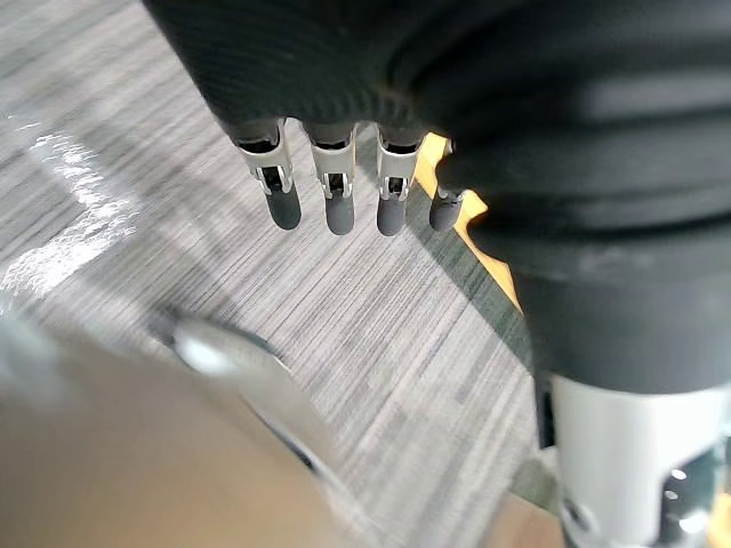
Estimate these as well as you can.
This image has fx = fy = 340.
[INFO] estimated depth of pixel 351,53: 2.6 in
[INFO] front-most of pixel 470,110, pixel 491,376: Pixel 470,110
[INFO] pixel 573,206 distance to camera: 2.0 in
